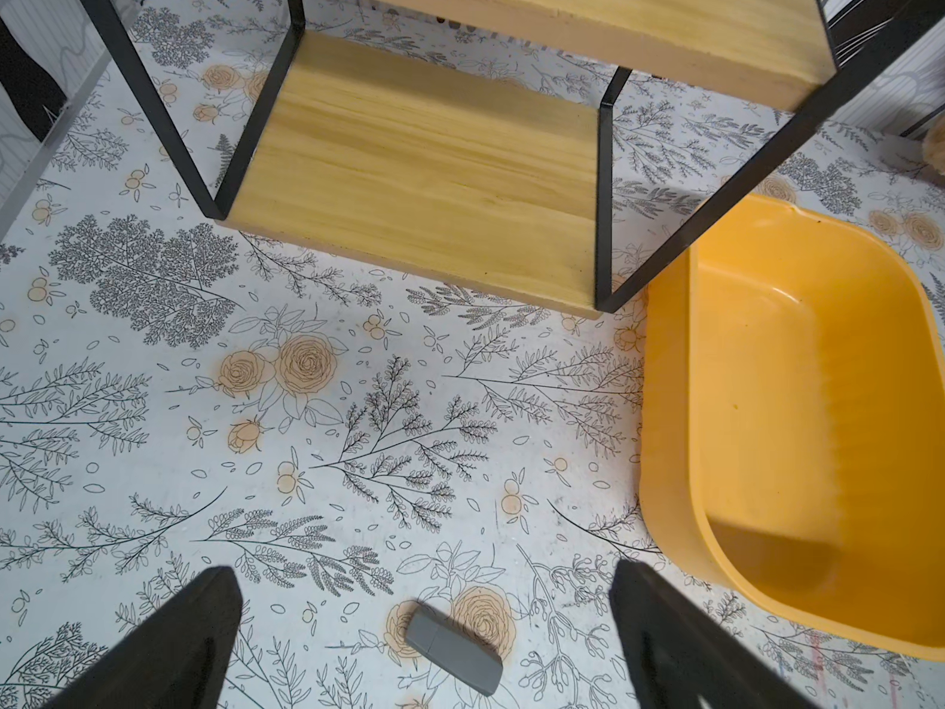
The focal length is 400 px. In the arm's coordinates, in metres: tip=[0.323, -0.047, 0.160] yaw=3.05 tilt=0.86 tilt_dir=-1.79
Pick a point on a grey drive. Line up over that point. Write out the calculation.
Grey drive: pixel (452, 646)
Spot straight below the gripper: (381, 547)
Offset right in the picture ~ 0.038 m
Offset up in the picture ~ -0.046 m
Picture right, in the arm's axes = (cos(yaw), sin(yaw)) = (cos(3.05), sin(3.05)) = (-0.996, 0.091)
Picture up, in the arm's axes = (-sin(yaw), cos(yaw)) = (-0.091, -0.996)
Move = offset right * picture right + offset up * picture up = 0.038 * (-0.996, 0.091) + (-0.046) * (-0.091, -0.996) = (-0.034, 0.049) m
Target = tip + move = (0.323, -0.047) + (-0.034, 0.049) = (0.289, 0.002) m
Length of the move = sqrt((-0.034)**2 + 0.049**2) = 0.060 m
Lined up already (within 0.02 m)? 0.060 >= 0.02, so no
